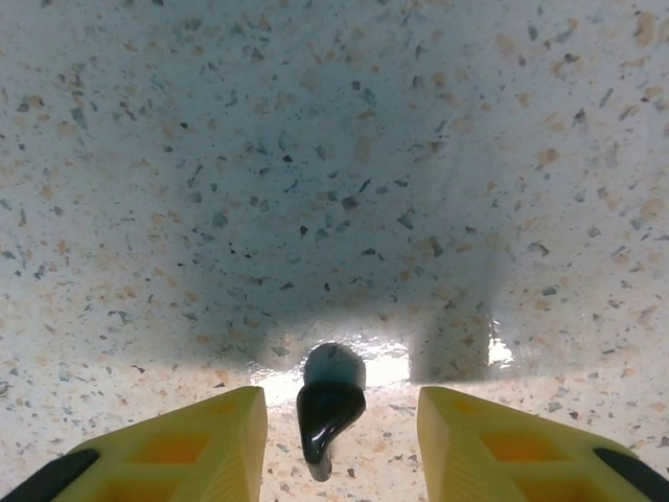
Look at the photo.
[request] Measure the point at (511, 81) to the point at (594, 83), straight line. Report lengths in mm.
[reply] Approx. 15mm.
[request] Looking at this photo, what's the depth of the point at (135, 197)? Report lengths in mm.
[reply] Approx. 90mm.
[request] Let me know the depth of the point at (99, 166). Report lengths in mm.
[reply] Approx. 89mm.
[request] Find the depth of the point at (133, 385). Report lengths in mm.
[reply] Approx. 108mm.
